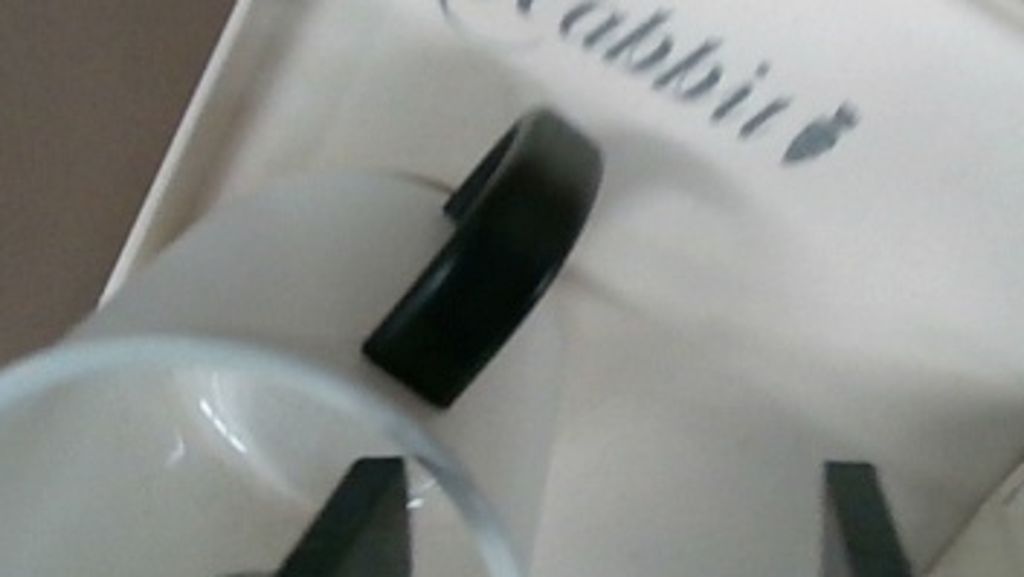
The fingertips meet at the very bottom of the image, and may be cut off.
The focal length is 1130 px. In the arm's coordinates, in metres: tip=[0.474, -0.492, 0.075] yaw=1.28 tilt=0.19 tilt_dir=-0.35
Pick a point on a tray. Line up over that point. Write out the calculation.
Tray: pixel (909, 218)
Spot straight below the gripper: (637, 320)
Error right in the image ≈ 0.056 m
Error up in the image ≈ 0.023 m
Image right, in the arm's axes = (cos(yaw), sin(yaw)) = (cos(1.28), sin(1.28)) = (0.287, 0.958)
Image up, in the arm's axes = (-sin(yaw), cos(yaw)) = (-0.958, 0.287)
Move = error right * image right + error up * image up = 0.056 * (0.287, 0.958) + 0.023 * (-0.958, 0.287) = (-0.006, 0.060) m
New position = tip + move = (0.474, -0.492) + (-0.006, 0.060) = (0.468, -0.432) m
Length of the move = sqrt((-0.006)^2 + 0.060^2) = 0.060 m
Already lined up (within 0.02 m)? 0.060 >= 0.02, so no
